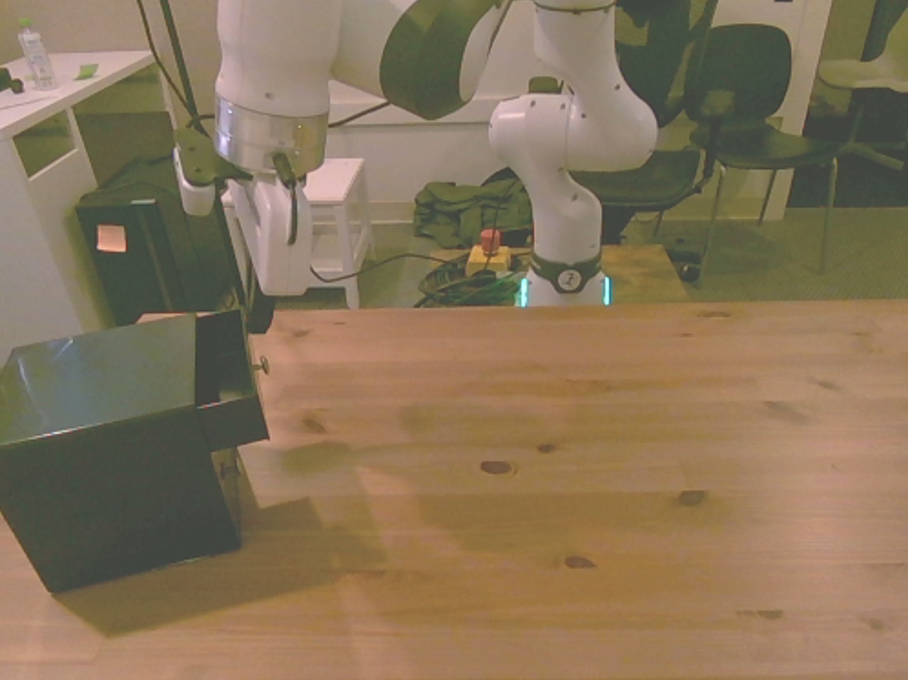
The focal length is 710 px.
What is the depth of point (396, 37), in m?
0.53
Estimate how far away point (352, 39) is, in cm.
54.8
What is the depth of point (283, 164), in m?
0.53
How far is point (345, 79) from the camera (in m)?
0.58
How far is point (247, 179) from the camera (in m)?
0.56
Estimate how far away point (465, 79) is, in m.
0.55
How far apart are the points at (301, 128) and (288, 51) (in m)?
0.06
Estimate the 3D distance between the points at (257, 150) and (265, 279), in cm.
9.8
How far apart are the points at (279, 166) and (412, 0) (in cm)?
16.1
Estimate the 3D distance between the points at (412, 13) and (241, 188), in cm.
20.7
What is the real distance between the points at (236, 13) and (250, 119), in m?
0.07
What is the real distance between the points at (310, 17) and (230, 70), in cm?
7.3
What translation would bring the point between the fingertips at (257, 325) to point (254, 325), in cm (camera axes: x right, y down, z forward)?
0.0, 0.1, -1.1
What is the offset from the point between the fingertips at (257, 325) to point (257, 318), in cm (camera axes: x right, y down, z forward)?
0.5, -0.6, -1.6
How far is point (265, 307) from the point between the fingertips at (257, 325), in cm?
3.1
